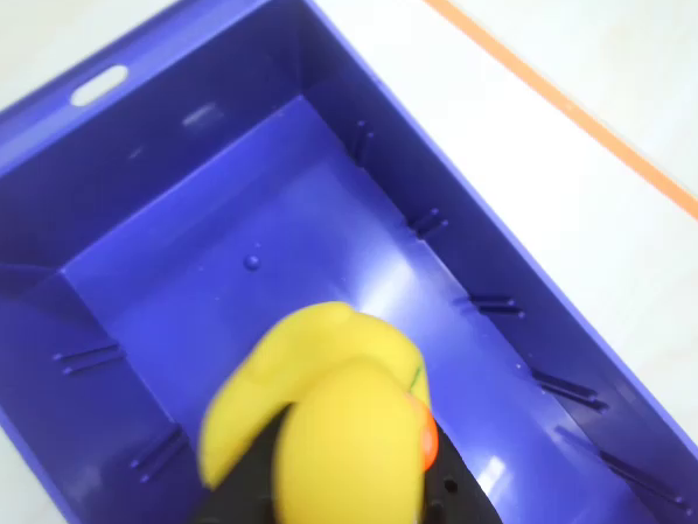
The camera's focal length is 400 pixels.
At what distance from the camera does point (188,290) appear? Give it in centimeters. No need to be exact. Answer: Roughly 16 centimeters from the viewpoint.
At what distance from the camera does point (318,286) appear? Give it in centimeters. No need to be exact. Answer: Roughly 16 centimeters from the viewpoint.
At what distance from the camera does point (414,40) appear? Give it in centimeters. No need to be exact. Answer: Roughly 19 centimeters from the viewpoint.
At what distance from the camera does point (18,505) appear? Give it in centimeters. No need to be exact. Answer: Roughly 13 centimeters from the viewpoint.
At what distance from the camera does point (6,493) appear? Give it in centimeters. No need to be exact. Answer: Roughly 13 centimeters from the viewpoint.
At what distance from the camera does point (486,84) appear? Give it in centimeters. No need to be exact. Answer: Roughly 19 centimeters from the viewpoint.
